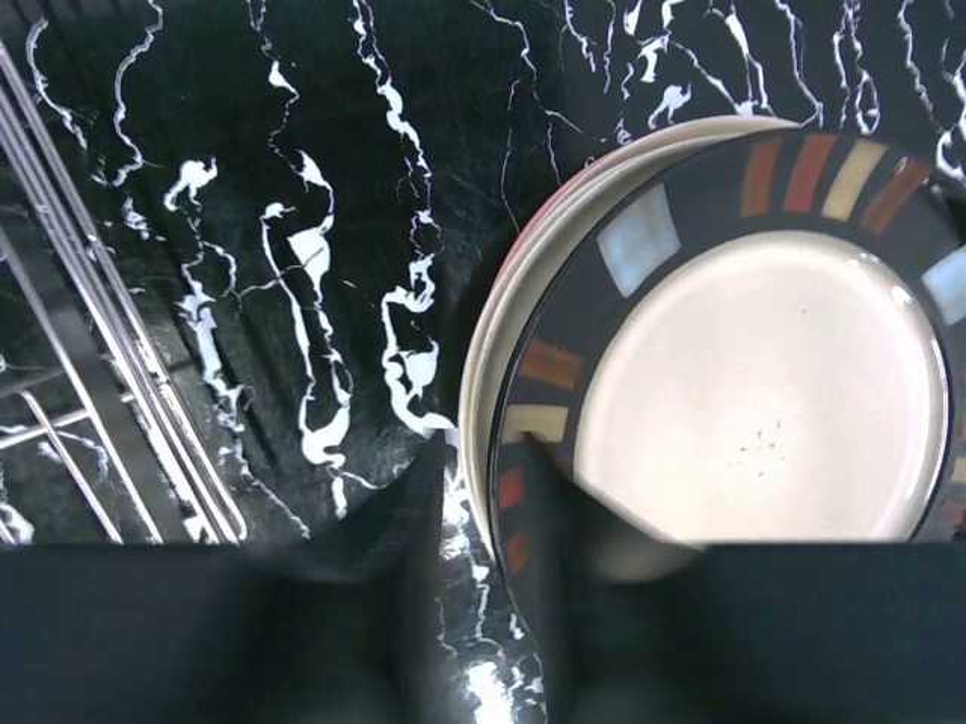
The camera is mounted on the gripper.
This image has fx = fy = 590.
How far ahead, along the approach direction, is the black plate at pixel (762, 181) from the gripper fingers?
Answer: 87 millimeters
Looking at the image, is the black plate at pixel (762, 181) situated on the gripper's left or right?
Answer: right
